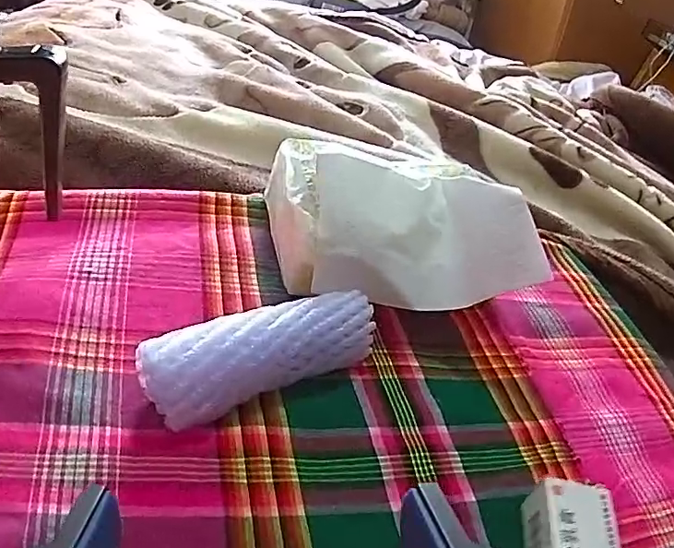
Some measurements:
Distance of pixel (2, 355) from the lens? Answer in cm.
Pixel (2, 355) sits about 21.5cm away.
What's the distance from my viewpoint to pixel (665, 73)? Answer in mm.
It's about 1742mm away.
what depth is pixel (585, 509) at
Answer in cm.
Its depth is about 20.6cm.
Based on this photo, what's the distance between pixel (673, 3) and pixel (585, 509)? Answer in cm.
~235.4cm
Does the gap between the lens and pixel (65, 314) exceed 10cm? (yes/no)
Yes.
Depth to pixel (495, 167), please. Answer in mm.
754mm or so.
